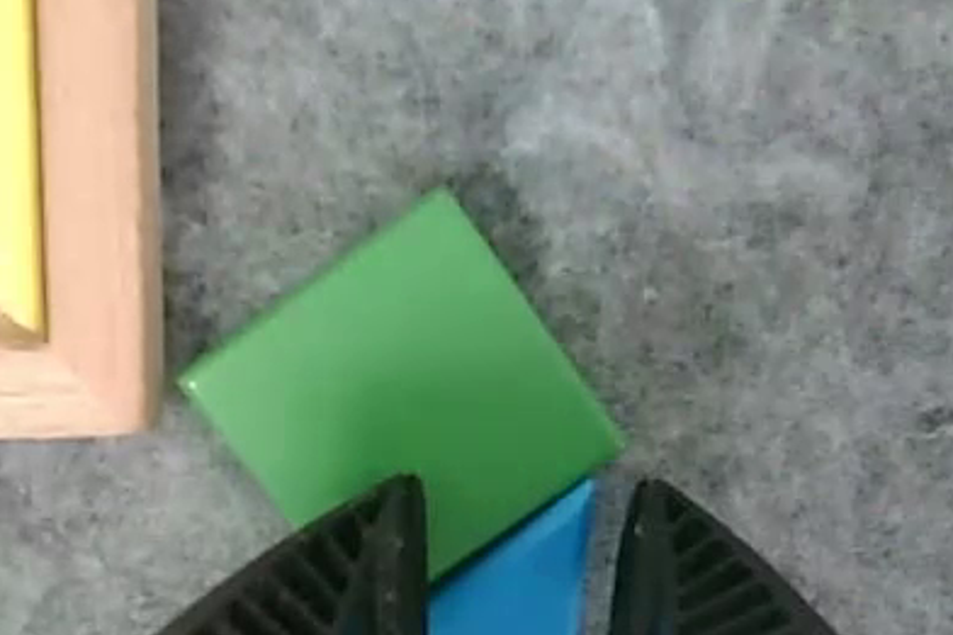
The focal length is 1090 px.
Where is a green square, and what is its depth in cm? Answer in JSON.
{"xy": [412, 361], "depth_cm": 11.9}
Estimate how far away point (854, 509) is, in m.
0.133
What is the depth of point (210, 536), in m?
0.128
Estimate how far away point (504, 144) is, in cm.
12.5
